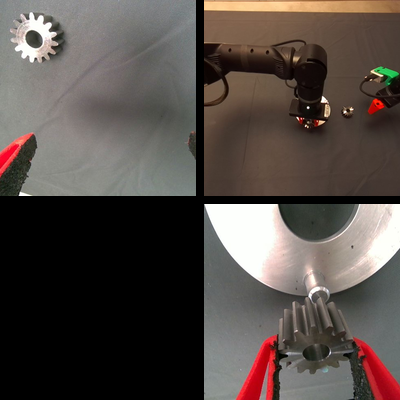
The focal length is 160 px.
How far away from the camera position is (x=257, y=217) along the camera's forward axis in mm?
100

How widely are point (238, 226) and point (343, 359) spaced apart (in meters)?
0.105

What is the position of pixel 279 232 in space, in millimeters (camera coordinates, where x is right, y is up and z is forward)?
(-15, 47, 106)

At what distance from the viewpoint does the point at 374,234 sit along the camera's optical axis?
11.1cm

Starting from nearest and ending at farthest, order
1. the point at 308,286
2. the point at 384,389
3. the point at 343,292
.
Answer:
1. the point at 384,389
2. the point at 308,286
3. the point at 343,292

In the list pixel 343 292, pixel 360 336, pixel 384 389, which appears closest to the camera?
pixel 384 389

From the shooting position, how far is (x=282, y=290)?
0.131m

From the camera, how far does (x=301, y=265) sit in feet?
0.393

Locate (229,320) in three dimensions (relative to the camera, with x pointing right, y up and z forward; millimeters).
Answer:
(-68, -18, 148)

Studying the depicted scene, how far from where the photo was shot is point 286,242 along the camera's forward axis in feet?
0.362

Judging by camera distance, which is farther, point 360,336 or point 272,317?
point 360,336

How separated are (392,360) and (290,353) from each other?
0.182 m

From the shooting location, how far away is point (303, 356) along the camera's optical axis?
87 mm

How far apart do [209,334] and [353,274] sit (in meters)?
0.148

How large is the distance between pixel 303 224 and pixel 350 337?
0.080 metres

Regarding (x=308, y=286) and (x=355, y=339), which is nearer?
(x=355, y=339)

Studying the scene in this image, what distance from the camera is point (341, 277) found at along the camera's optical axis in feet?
0.416

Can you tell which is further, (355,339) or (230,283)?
(230,283)

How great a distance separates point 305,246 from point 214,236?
0.062 metres

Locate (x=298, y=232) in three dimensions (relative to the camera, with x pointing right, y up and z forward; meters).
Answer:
(-0.002, 0.049, 0.112)

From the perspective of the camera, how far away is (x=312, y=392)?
237 mm

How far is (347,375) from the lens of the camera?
218 mm

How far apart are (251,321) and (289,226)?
9.2cm
